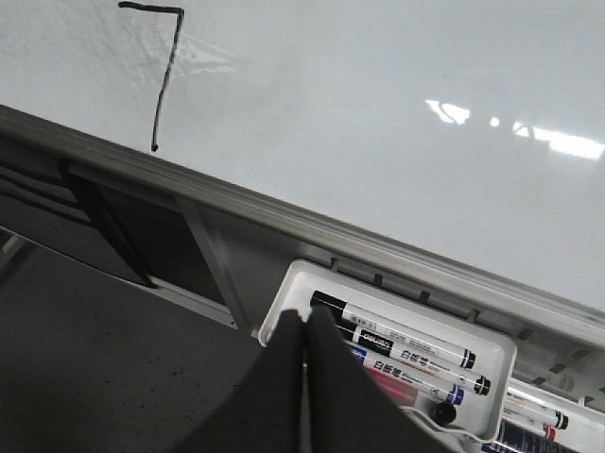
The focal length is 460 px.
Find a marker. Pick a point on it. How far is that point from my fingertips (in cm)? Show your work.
Where the fingertips would meet: pixel (308, 342), depth ≈ 11.7 cm
Marker: pixel (455, 354), depth ≈ 37.8 cm
Ahead = object depth − fingertip depth = 37.8 − 11.7 = 26.1 cm
Right of the fingertips ≈ 12.0 cm
Down from the fingertips ≈ 8.0 cm
Total distance = √(ahead² + right² + down²) = √(26.1² + 12.0² + 8.0²) = 29.8 cm
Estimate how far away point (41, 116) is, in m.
0.333
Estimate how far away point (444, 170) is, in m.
0.244
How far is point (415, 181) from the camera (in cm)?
25.1
